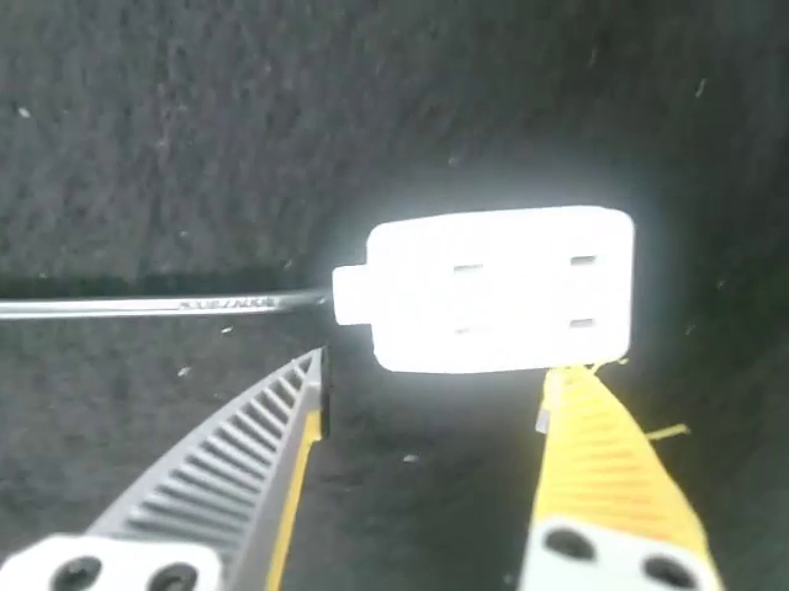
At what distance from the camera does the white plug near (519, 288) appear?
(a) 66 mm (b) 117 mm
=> (b) 117 mm
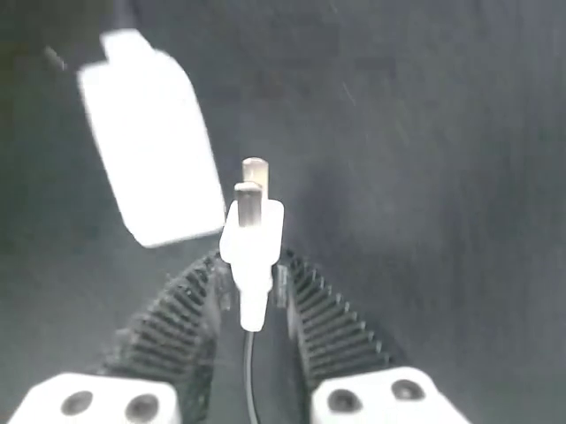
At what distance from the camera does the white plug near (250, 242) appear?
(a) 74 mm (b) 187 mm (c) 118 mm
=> (c) 118 mm
